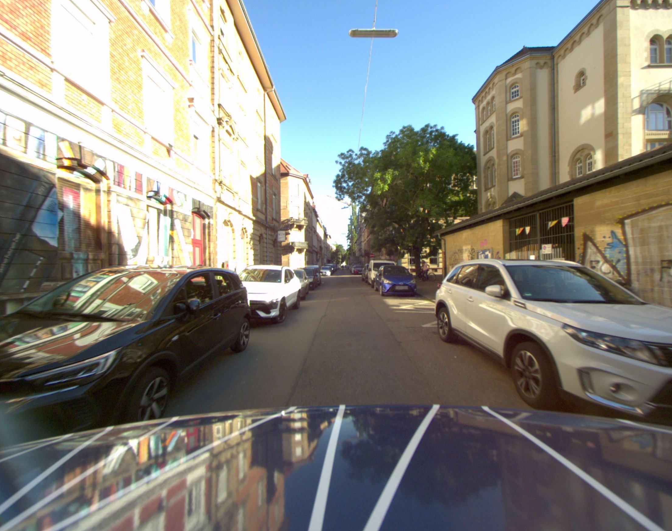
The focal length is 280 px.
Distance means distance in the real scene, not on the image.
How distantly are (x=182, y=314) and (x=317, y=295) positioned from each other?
12138mm

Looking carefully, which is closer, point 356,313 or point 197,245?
point 356,313

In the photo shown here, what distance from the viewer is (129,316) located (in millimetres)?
2973

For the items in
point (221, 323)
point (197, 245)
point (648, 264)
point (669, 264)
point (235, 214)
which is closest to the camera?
point (221, 323)

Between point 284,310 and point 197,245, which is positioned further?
point 197,245

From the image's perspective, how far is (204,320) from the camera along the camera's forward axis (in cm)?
379

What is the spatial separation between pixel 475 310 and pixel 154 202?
9908 mm

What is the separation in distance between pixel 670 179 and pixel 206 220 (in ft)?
46.6

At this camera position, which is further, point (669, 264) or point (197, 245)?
point (197, 245)

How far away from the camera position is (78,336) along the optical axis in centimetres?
272

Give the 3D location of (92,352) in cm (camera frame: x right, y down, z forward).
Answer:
(-214, 76, 250)

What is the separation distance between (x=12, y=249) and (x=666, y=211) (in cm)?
1237

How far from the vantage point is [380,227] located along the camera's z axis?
24.0 meters

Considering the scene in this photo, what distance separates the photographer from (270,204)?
22.1 meters

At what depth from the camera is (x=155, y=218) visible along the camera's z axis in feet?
30.7

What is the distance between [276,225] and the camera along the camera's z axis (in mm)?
23806

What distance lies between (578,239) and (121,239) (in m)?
12.4

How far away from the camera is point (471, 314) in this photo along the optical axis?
4.03 metres

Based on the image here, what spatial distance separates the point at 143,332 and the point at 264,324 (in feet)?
14.1

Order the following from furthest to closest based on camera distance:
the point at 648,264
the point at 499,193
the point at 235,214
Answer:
the point at 499,193 → the point at 235,214 → the point at 648,264

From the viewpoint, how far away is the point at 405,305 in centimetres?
1127

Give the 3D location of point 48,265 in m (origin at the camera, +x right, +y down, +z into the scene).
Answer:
(-5.73, -0.01, 5.70)

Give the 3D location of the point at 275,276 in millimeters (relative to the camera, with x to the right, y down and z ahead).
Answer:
(-1866, 337, 8702)
